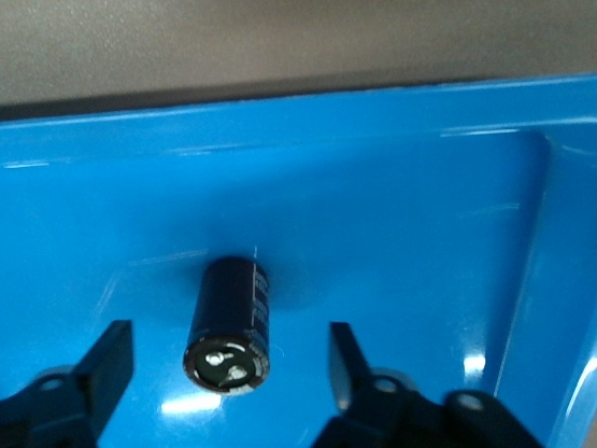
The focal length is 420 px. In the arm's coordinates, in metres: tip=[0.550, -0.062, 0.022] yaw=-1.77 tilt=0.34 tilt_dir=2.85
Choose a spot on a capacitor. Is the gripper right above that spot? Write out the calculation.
Capacitor: at (229, 320)
Going straight down, the gripper lands at: (230, 352)
Gap right in the picture ≈ 0.001 m
Gap up in the picture ≈ 0.024 m
Picture right, in the arm's axes = (cos(yaw), sin(yaw)) = (cos(-1.77), sin(-1.77)) = (-0.198, -0.980)
Picture up, in the arm's axes = (-sin(yaw), cos(yaw)) = (0.980, -0.198)
Move = gap right × picture right + gap up × picture up = 0.001 × (-0.198, -0.980) + 0.024 × (0.980, -0.198) = (0.023, -0.006) m
Goal = tip + move = (0.550, -0.062) + (0.023, -0.006) = (0.573, -0.068) m
Distance to move = √(0.023² + (-0.006)²) = 0.024 m
Lined up (within 0.02 m)? 0.024 ≥ 0.02, so no
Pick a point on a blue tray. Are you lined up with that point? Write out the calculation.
Blue tray: at (339, 179)
Going straight down, the gripper lands at: (230, 352)
Gap right in the picture ≈ 0.043 m
Gap up in the picture ≈ 0.062 m
Picture right, in the arm's axes = (cos(yaw), sin(yaw)) = (cos(-1.77), sin(-1.77)) = (-0.198, -0.980)
Picture up, in the arm's axes = (-sin(yaw), cos(yaw)) = (0.980, -0.198)
Move = gap right × picture right + gap up × picture up = 0.043 × (-0.198, -0.980) + 0.062 × (0.980, -0.198) = (0.052, -0.054) m
Goal = tip + move = (0.550, -0.062) + (0.052, -0.054) = (0.602, -0.116) m
Distance to move = √(0.052² + (-0.054)²) = 0.075 m
Lined up (within 0.02 m)? 0.075 ≥ 0.02, so no
